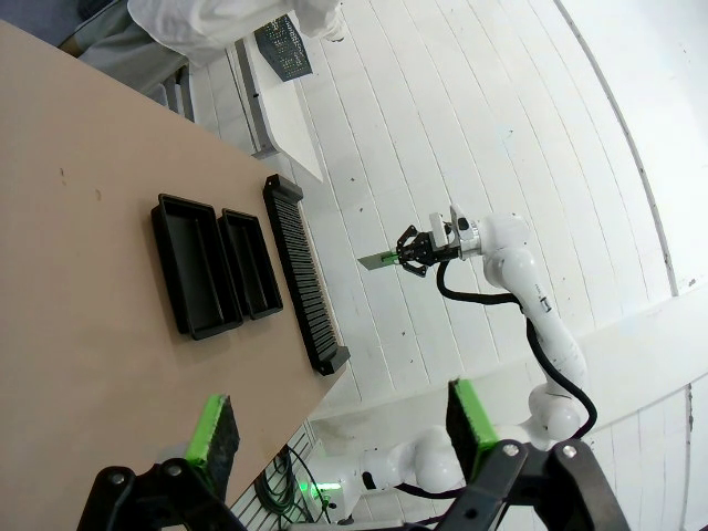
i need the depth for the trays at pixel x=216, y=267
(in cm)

58.7 cm.

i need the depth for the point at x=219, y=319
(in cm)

56.9 cm.

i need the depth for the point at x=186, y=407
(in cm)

43.4 cm.

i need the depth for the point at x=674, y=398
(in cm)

164.6 cm.

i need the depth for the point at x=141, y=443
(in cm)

34.0 cm.

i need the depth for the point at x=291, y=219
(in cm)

98.9 cm.

